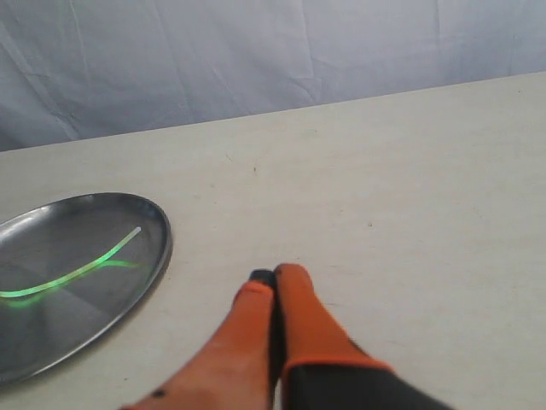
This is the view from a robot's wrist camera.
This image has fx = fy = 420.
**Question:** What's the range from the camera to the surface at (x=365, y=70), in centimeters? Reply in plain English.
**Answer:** From the lens, the surface at (x=365, y=70) is about 72.9 centimetres away.

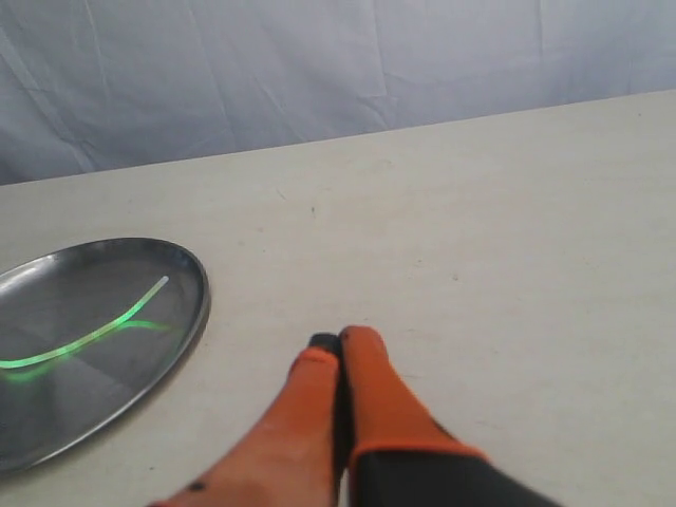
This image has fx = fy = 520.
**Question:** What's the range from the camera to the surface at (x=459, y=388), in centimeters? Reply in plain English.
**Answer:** From the lens, the surface at (x=459, y=388) is about 32.4 centimetres away.

